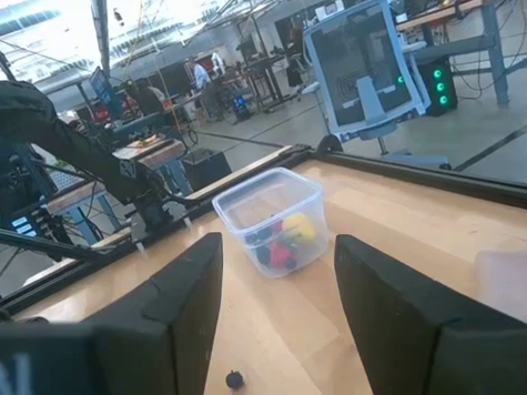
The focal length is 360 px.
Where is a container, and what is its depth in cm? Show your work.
Position in the image: (275, 239)
Edges: (240, 241), (322, 200)
Size in pixels = √((322 − 240)² + (241 − 200)²) = 92 px
Actual size ≈ 11.0 cm
Depth = focal length × actual size / size in pixels = 360 × 11.0 / 92 = 43.0 cm
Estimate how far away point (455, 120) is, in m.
3.106
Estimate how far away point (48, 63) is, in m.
4.347
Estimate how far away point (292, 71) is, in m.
4.888
